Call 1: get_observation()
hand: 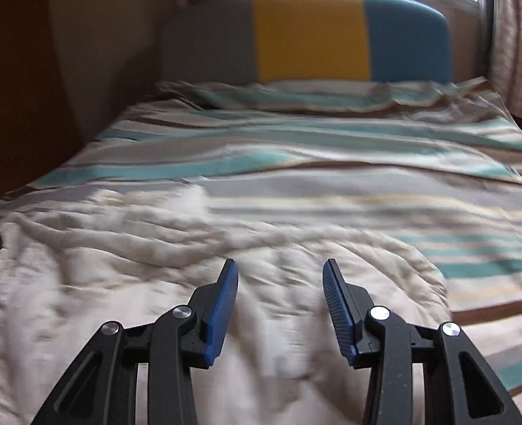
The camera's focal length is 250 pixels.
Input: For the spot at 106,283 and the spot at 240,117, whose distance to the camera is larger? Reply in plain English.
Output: Between the spot at 106,283 and the spot at 240,117, the one lying at greater depth is the spot at 240,117.
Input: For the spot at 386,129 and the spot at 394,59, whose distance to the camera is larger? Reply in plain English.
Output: Comparing the spot at 386,129 with the spot at 394,59, the object at greater depth is the spot at 394,59.
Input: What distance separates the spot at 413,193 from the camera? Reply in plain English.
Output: The camera is separated from the spot at 413,193 by 25.2 cm.
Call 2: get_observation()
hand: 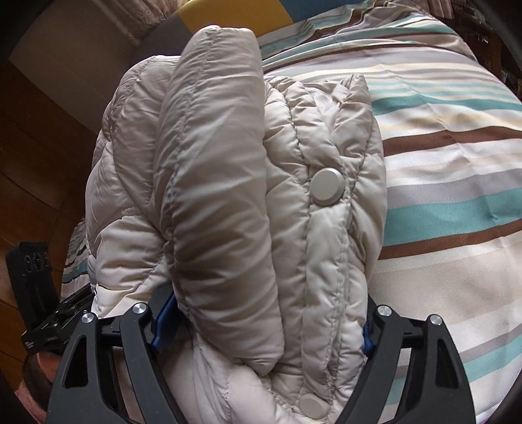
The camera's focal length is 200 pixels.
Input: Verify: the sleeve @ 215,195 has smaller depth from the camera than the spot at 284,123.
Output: Yes
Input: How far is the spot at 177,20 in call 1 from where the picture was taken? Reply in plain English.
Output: Looking through the camera, the spot at 177,20 in call 1 is about 66.4 cm away.
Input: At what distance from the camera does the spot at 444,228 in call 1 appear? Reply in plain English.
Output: Along the camera's viewing axis, the spot at 444,228 in call 1 is 21.7 cm out.
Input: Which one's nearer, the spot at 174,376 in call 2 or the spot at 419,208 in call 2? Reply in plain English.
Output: Looking at the spot at 174,376 in call 2 and the spot at 419,208 in call 2, what sits nearer the lens is the spot at 174,376 in call 2.
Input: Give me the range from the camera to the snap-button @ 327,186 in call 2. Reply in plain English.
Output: The snap-button @ 327,186 in call 2 has a depth from the camera of 7.5 cm.
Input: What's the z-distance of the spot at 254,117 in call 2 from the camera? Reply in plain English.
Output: Seen from the camera, the spot at 254,117 in call 2 lies at a depth of 7.1 cm.
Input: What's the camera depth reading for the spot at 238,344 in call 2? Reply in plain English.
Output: The camera is separated from the spot at 238,344 in call 2 by 6.6 cm.
